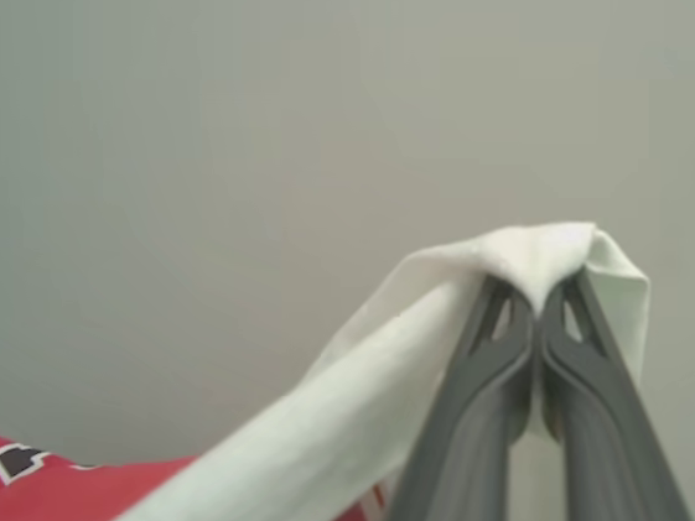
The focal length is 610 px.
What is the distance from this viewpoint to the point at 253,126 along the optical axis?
0.376 m

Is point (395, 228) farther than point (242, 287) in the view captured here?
No

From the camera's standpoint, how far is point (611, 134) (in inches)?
11.07

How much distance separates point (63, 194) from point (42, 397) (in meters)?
0.155

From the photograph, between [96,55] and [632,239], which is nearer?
[632,239]

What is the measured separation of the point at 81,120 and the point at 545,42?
0.982 feet

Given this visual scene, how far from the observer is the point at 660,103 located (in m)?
0.266

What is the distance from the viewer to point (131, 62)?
15.92 inches

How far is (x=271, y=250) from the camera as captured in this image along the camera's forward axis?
391mm

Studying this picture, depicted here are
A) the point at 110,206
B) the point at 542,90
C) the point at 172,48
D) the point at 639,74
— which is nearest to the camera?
the point at 639,74

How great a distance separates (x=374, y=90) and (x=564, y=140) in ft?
0.356

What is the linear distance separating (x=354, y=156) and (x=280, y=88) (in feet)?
0.192

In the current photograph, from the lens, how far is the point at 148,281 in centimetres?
44.0

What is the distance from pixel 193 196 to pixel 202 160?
2.4cm

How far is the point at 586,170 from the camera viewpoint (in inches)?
11.47

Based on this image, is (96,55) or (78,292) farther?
(78,292)

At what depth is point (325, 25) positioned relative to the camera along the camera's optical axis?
341 millimetres

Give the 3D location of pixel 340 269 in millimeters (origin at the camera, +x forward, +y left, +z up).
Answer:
(373, 3, -5)

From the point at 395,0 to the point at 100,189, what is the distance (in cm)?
23.2

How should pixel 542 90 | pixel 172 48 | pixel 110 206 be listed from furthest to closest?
1. pixel 110 206
2. pixel 172 48
3. pixel 542 90

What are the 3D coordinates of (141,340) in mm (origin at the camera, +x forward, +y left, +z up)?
(455, 130, -52)

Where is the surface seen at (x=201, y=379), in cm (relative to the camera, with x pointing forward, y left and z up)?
(44.1, 9.0, -7.6)

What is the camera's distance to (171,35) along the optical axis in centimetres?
38.7
